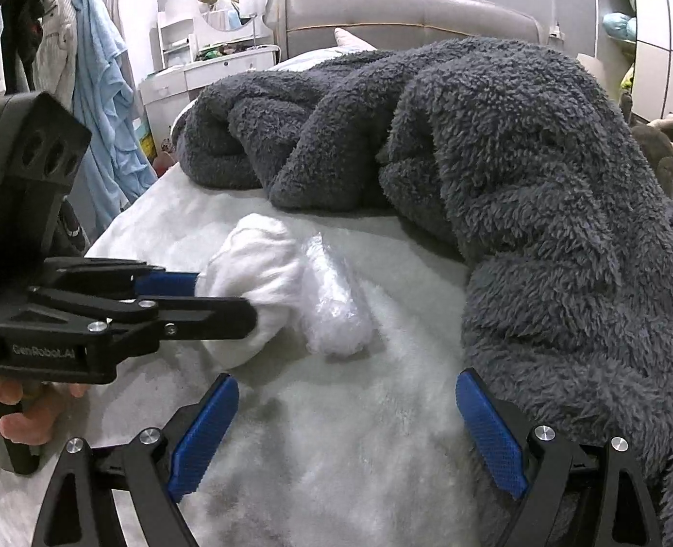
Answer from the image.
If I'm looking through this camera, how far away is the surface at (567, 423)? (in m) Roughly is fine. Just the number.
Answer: 0.07
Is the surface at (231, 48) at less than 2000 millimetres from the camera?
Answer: yes
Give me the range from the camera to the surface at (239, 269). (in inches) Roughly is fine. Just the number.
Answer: 5
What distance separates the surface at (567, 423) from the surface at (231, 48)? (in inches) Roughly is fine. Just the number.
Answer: 73
